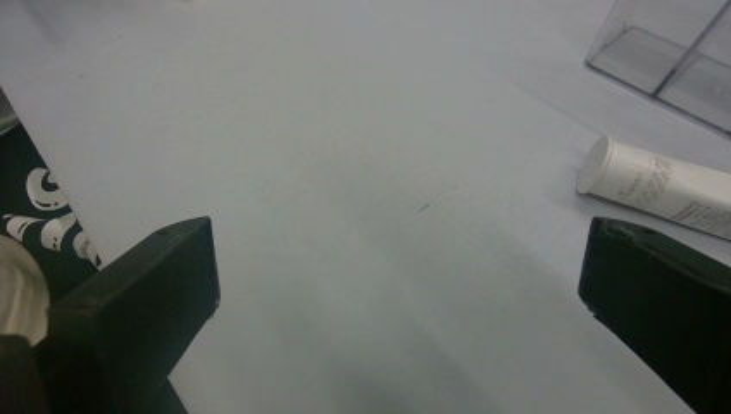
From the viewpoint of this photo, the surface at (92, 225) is 169 mm away.
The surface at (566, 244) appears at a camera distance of 160 mm.
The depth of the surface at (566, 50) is 232 mm.
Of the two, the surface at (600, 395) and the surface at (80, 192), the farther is the surface at (80, 192).
